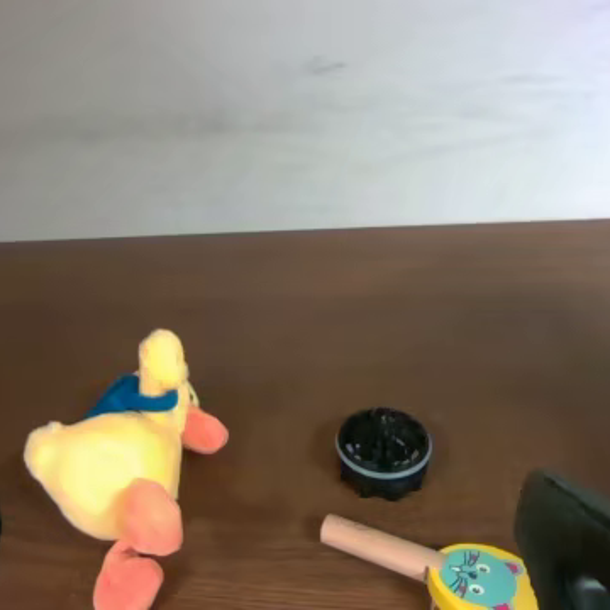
Q: A person stands in front of the camera, facing it. Which of their hands, left or right, is farther from the yellow plush duck?
A: left
Q: Shifting my gaze from the yellow plush duck to the wooden handle in this shot, do my eyes move right or left?
A: right
